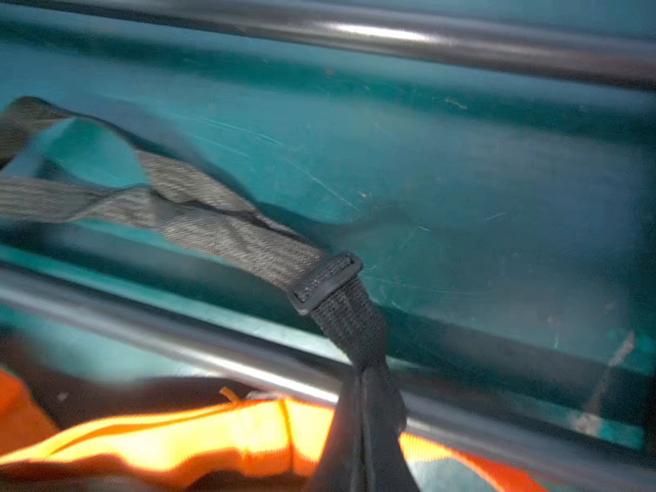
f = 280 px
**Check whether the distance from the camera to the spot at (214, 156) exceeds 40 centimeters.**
no

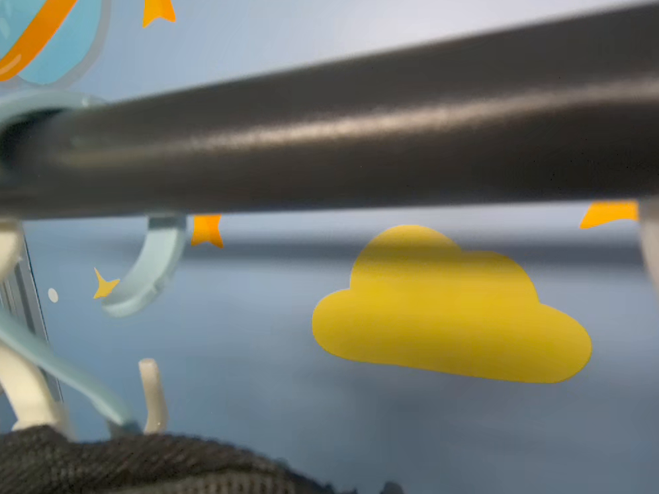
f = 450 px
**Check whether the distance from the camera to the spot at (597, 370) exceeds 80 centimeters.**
no

